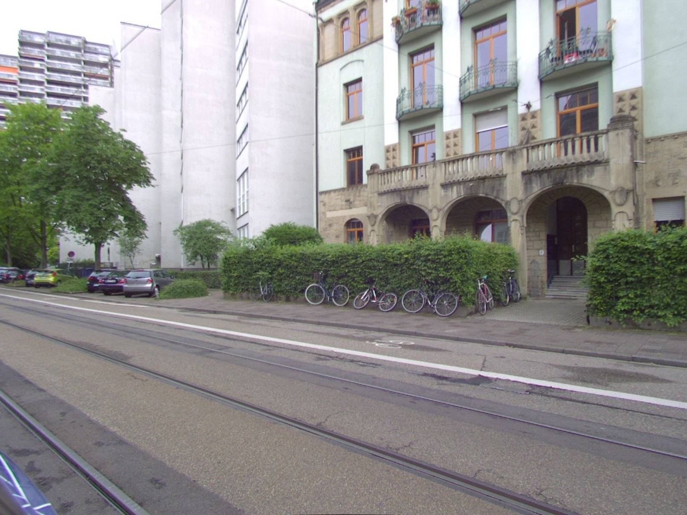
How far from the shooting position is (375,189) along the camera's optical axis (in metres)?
18.5

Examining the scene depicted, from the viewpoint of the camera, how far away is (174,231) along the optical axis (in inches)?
1209

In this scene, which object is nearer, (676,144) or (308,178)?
(676,144)

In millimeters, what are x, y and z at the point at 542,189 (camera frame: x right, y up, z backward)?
(6478, 2140, -13894)

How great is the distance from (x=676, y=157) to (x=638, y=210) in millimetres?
1972

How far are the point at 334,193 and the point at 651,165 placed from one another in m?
13.9

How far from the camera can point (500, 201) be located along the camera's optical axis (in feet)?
48.8

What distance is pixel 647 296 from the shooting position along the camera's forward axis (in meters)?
8.88

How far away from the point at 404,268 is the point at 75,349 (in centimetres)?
839

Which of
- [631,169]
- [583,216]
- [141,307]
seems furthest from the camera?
[141,307]

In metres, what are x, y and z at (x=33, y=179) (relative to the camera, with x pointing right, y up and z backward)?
(-21.63, 5.32, -30.09)

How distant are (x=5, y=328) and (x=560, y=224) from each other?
59.3 ft

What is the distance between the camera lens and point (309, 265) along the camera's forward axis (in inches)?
609

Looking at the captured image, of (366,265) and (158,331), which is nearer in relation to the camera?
(158,331)

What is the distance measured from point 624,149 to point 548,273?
477 centimetres

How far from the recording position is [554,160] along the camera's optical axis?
1358 centimetres

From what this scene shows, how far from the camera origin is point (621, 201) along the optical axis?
40.9 ft

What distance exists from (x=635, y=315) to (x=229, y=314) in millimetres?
11153

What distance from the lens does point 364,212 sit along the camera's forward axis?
70.4ft

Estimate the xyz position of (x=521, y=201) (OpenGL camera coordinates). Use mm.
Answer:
(5989, 1832, -14341)

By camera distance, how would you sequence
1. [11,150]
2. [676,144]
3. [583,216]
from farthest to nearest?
[11,150] > [583,216] > [676,144]

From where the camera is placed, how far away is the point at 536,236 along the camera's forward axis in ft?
50.8

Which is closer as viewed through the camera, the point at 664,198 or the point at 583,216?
the point at 664,198
